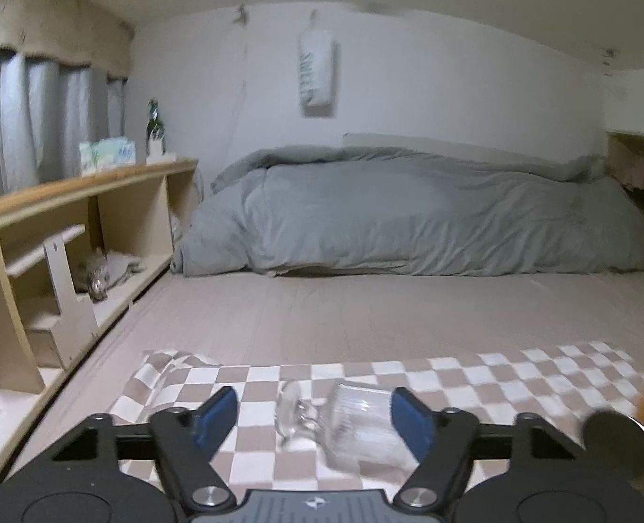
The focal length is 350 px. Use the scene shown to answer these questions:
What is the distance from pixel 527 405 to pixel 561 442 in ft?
1.214

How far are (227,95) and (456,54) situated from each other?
94.4 centimetres

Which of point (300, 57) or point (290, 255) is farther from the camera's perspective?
point (300, 57)

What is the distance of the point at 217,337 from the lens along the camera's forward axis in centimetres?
64.1

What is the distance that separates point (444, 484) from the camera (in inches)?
2.22

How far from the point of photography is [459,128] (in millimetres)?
1333

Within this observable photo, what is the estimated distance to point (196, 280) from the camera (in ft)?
3.013

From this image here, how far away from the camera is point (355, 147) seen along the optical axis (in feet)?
4.106

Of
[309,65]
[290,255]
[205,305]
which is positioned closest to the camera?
[205,305]

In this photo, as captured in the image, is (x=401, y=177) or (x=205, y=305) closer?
(x=205, y=305)

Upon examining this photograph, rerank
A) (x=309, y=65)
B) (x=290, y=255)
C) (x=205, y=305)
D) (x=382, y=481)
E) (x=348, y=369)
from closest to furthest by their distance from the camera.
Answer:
(x=382, y=481), (x=348, y=369), (x=205, y=305), (x=290, y=255), (x=309, y=65)

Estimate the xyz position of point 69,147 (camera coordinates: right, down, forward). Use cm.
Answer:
(-79.7, -40.0, 87.9)

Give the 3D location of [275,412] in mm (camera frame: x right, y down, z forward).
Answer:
(-50, 164, 359)

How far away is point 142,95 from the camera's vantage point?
1.181 metres

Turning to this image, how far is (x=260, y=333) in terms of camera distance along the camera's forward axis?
0.674 meters

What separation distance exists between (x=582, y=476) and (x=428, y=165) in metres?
1.308

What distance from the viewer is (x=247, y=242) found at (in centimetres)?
96.4

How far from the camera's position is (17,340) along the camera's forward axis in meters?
0.346

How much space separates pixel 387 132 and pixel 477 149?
39.1 cm

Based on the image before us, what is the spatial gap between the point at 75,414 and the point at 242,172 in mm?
959

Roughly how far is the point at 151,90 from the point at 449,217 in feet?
3.973

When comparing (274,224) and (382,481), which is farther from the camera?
(274,224)

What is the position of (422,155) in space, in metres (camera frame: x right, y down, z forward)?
(0.383, -0.416, 1.287)
